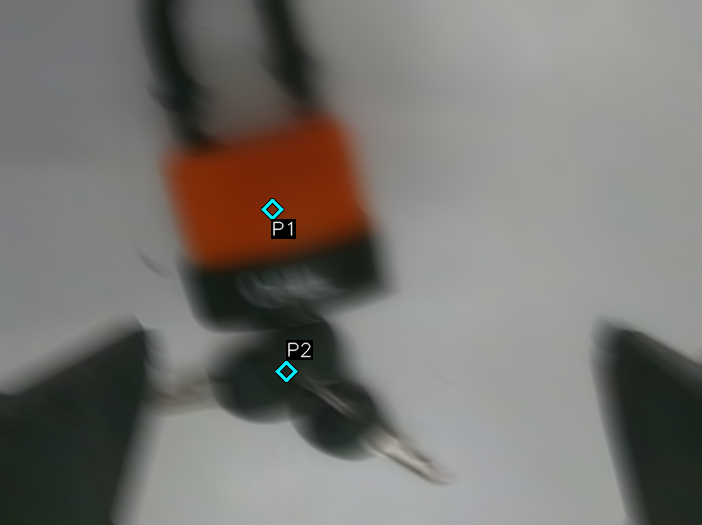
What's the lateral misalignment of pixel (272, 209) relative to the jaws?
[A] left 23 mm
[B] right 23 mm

A

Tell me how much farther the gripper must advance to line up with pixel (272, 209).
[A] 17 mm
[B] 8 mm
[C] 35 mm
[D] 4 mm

C

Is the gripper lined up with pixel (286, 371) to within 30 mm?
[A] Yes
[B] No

B

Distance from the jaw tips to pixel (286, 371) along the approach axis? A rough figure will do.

21 mm

